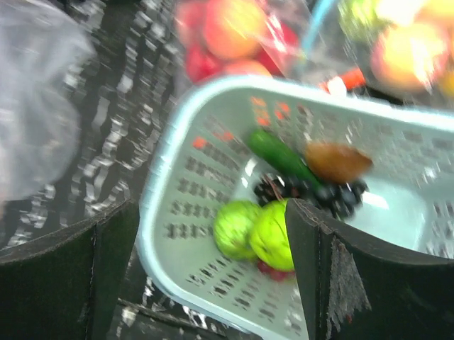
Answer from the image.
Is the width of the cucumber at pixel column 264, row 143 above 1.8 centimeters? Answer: Yes.
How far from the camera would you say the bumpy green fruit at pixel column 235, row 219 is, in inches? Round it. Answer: 12 inches.
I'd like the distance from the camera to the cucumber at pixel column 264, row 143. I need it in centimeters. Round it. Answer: 31 centimeters.
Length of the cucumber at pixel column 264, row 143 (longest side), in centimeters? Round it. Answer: 10 centimeters.
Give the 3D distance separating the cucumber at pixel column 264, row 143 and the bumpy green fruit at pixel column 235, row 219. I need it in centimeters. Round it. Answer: 9 centimeters.
